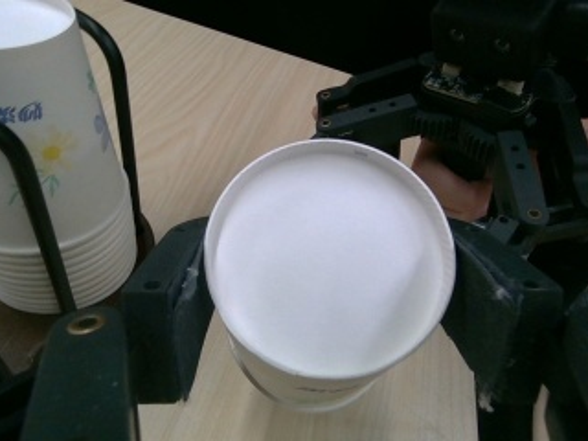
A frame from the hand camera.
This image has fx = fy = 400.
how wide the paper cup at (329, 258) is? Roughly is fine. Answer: About 5 cm
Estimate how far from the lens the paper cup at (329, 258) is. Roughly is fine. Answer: About 9 cm
